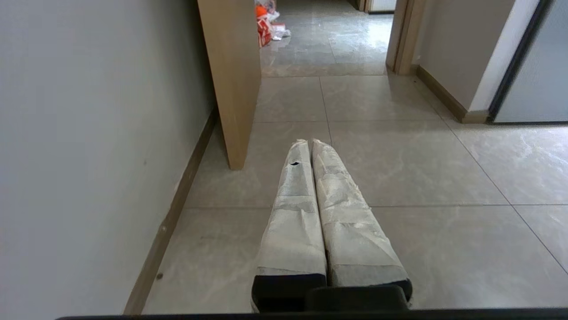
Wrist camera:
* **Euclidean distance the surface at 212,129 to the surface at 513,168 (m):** 1.36
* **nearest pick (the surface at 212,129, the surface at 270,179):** surface at 270,179
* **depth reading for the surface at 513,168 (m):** 1.18
